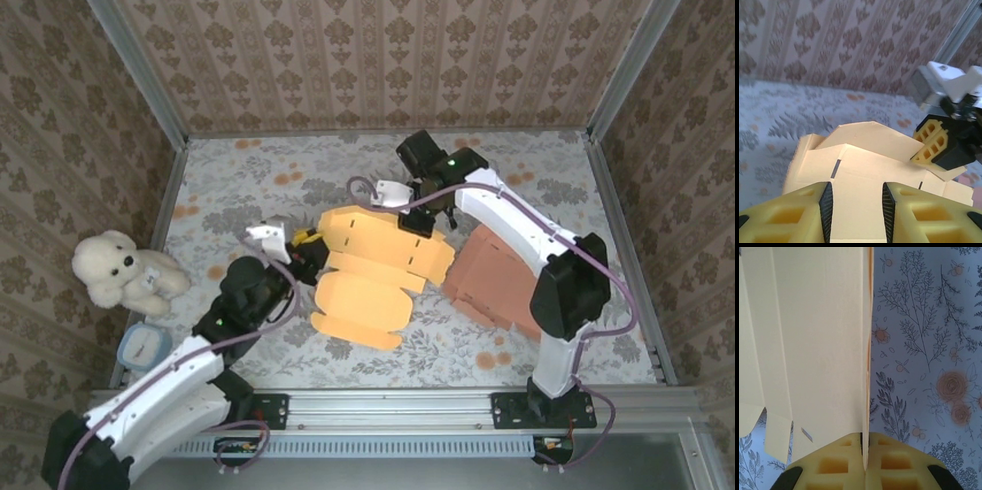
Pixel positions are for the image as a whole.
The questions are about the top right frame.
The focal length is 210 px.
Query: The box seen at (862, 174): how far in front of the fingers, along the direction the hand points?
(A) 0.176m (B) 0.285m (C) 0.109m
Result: C
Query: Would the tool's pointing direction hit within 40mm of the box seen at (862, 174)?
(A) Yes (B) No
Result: B
